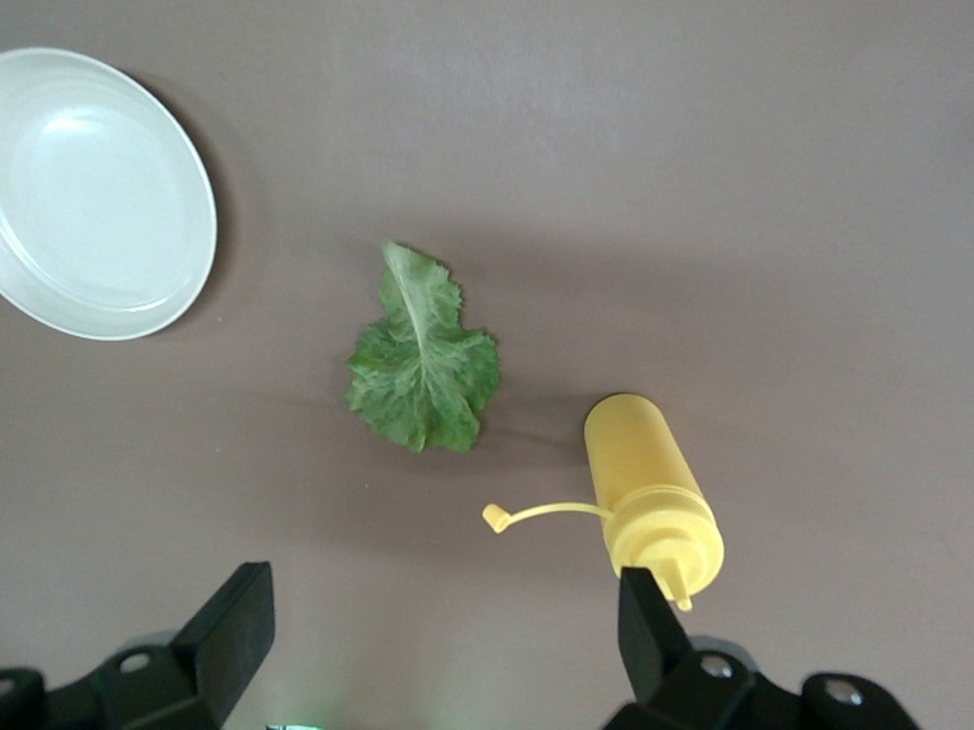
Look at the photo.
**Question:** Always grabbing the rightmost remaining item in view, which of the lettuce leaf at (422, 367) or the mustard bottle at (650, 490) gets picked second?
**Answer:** The lettuce leaf

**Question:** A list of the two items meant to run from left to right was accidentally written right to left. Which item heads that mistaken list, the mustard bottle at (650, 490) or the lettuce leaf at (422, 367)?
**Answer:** The mustard bottle

